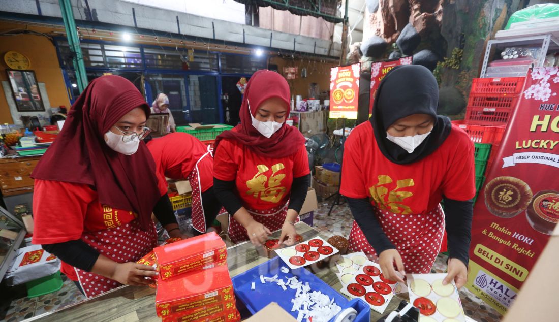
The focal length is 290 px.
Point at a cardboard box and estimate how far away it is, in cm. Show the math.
Position in the image: (194, 290)
Endpoints: (155, 302), (230, 279)
Apparent span = √((230 − 155)² + (302 − 279)²) = 78 px
Physical span ≈ 20.7 cm
Distance = focal length × physical span / apparent span = 290 × 20.7 / 78 = 77.0 cm
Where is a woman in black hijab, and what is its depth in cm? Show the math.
Position in the image: (409, 179)
Endpoints: (401, 66), (417, 272)
Apparent span = √((417 − 401)² + (272 − 66)²) = 207 px
Physical span ≈ 72.9 cm
Distance = focal length × physical span / apparent span = 290 × 72.9 / 207 = 102.1 cm
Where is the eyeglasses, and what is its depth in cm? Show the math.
Position in the image: (133, 134)
Endpoints: (115, 128), (149, 134)
Apparent span = √((149 − 115)² + (134 − 128)²) = 35 px
Physical span ≈ 12.1 cm
Distance = focal length × physical span / apparent span = 290 × 12.1 / 35 = 100.3 cm
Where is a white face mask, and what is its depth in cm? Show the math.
Position in the image: (408, 140)
Endpoints: (386, 138), (426, 137)
Apparent span = √((426 − 386)² + (138 − 137)²) = 40 px
Physical span ≈ 13.2 cm
Distance = focal length × physical span / apparent span = 290 × 13.2 / 40 = 95.7 cm
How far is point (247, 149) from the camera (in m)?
1.21
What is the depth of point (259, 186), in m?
1.24
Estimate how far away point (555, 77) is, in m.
1.37
